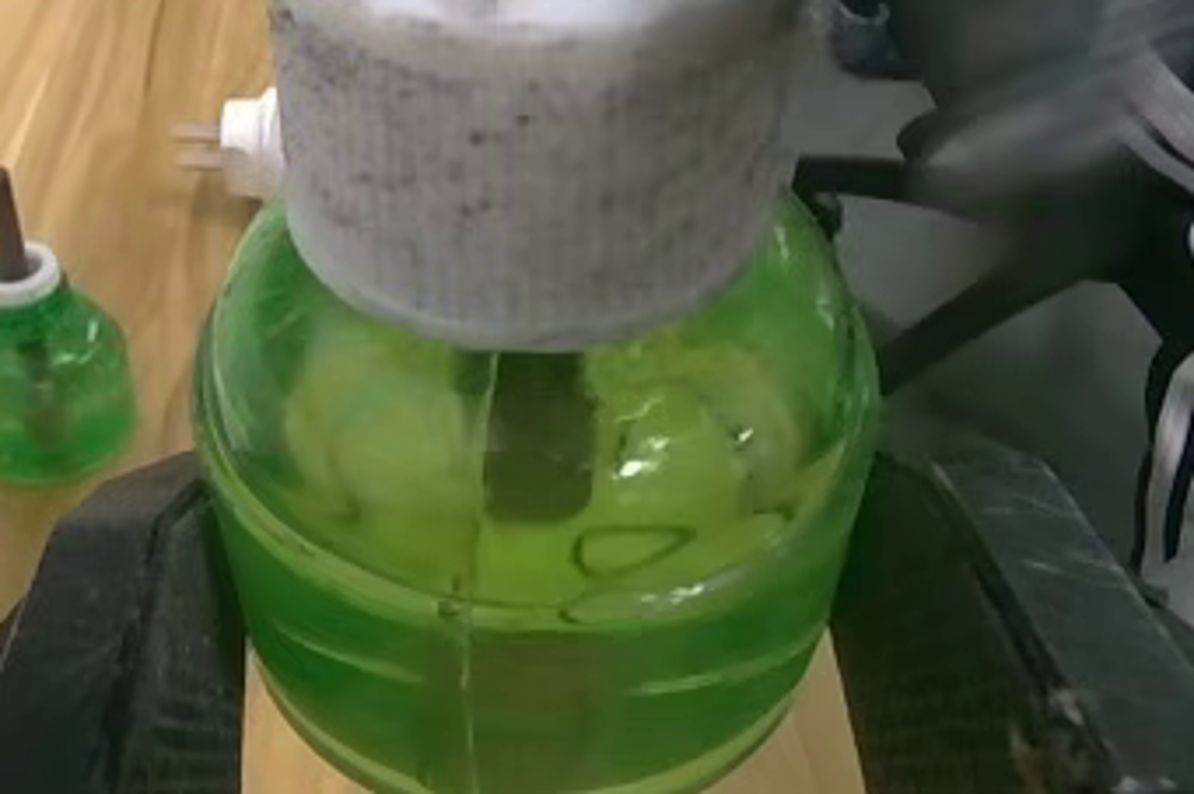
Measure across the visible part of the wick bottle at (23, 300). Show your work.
True span ≈ 7.9 cm
Opposite edges: (0, 166), (56, 483)
Apparent span = √((56 − 0)² + (483 − 166)²) = 322 px
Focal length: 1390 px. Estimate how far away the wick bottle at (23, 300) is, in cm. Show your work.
Distance = focal length × true span / apparent span = 1390 × 7.9 / 322 = 34.1 cm
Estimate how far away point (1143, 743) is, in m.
0.063
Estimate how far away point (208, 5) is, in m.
0.540
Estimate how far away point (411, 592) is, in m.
0.078
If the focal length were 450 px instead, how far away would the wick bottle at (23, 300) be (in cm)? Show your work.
Distance = focal length × true span / apparent span = 450 × 7.9 / 322 = 11.0 cm
